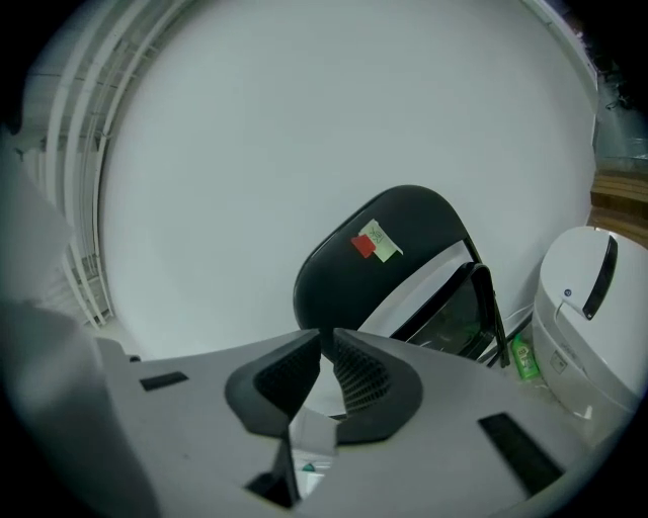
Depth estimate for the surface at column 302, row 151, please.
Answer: approx. 13.8 inches
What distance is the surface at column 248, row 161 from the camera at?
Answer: approx. 14.7 inches
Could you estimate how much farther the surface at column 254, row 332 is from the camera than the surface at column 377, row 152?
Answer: approx. 8.7 inches
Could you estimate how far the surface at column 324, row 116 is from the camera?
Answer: approx. 12.4 inches
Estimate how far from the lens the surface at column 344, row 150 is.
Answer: approx. 13.3 inches
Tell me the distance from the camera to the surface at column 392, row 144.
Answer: approx. 12.4 inches
